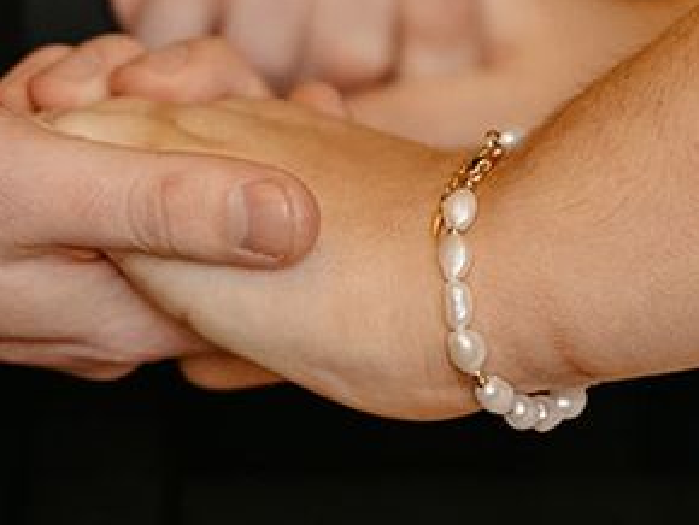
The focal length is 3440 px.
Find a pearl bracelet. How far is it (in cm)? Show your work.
Position in the image: (461, 311)
Edge pixels: (456, 172), (517, 427)
Span in pixels = √((517 - 456)² + (427 - 172)²) = 262 px
Physical span ≈ 5.7 cm
Depth = focal length × physical span / span in pixels = 3440 × 5.7 / 262 = 74.8 cm
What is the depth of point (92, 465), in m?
0.91
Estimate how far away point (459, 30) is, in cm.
94.7
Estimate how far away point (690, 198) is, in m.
0.70
